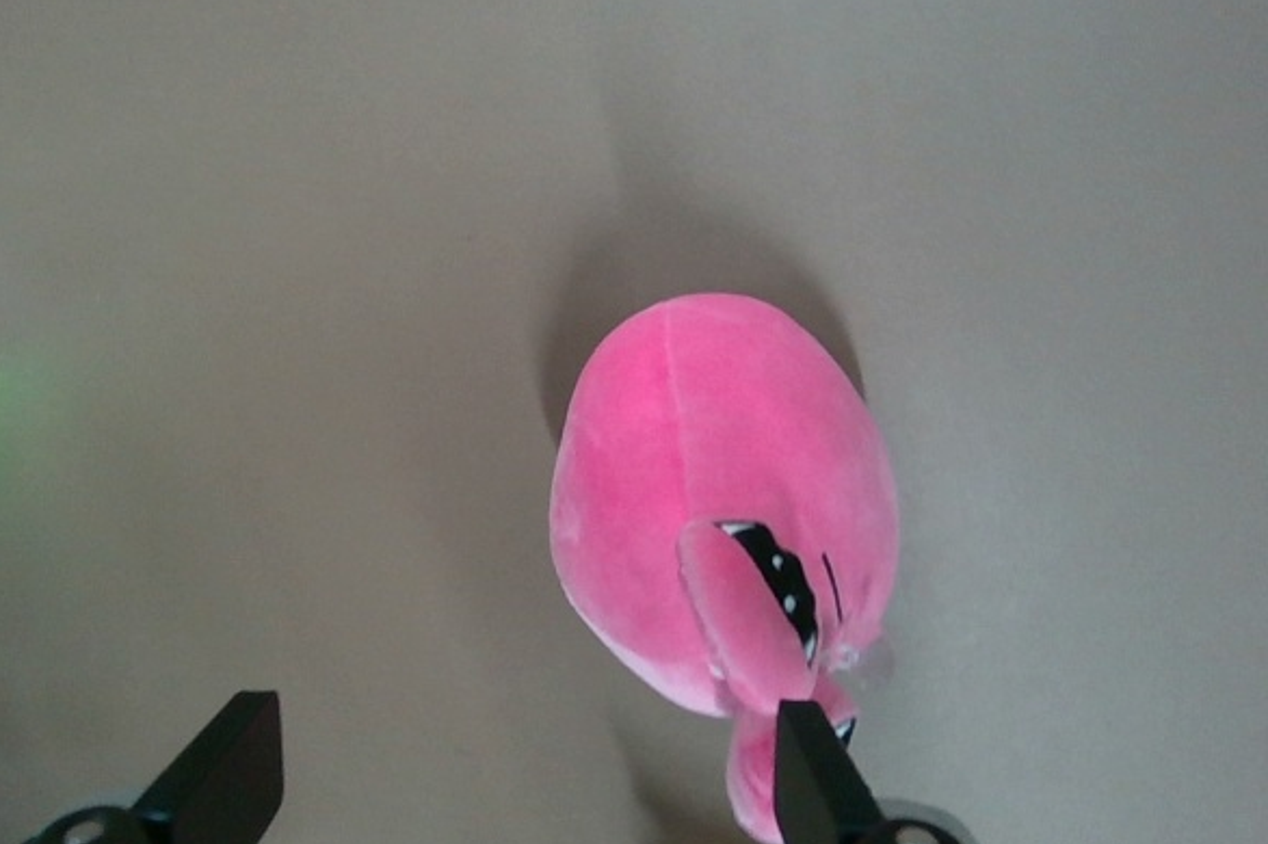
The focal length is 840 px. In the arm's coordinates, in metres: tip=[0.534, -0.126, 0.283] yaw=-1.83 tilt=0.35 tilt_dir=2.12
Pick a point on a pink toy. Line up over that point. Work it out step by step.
Pink toy: pixel (717, 492)
Where the gripper would land: (655, 470)
Gap right in the image ~ 0.024 m
Gap up in the image ~ -0.003 m
Image right, in the arm's axes = (cos(yaw), sin(yaw)) = (cos(-1.83), sin(-1.83)) = (-0.256, -0.967)
Image up, in the arm's axes = (-sin(yaw), cos(yaw)) = (0.967, -0.256)
Move = gap right * image right + gap up * image up = 0.024 * (-0.256, -0.967) + (-0.003) * (0.967, -0.256) = (-0.009, -0.022) m
New position = tip + move = (0.534, -0.126) + (-0.009, -0.022) = (0.525, -0.148) m
Distance to move = sqrt((-0.009)**2 + (-0.022)**2) = 0.024 m
Lined up before the move (within 0.02 m)? 0.024 >= 0.02, so no
